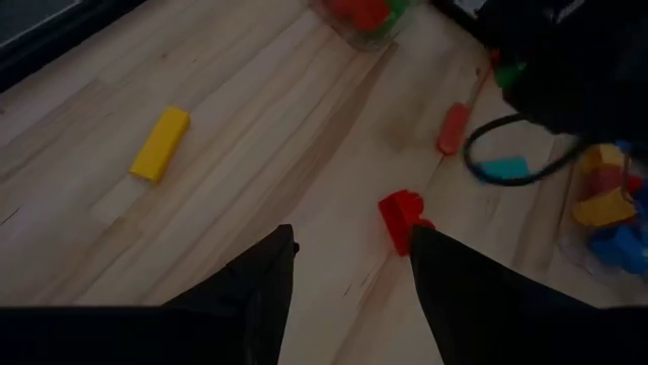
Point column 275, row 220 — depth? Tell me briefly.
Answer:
It's about 32.6 cm away.
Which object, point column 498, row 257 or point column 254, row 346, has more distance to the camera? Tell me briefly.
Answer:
Looks like point column 498, row 257.
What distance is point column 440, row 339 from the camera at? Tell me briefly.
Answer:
About 8.4 cm from the camera.
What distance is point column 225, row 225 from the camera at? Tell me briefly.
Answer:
Approximately 31.1 cm.
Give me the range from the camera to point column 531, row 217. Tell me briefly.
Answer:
I'd say 41.9 cm.
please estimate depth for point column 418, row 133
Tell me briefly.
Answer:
It's roughly 41.4 cm from the lens.
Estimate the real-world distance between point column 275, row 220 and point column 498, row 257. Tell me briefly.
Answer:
They're about 26.5 cm apart.
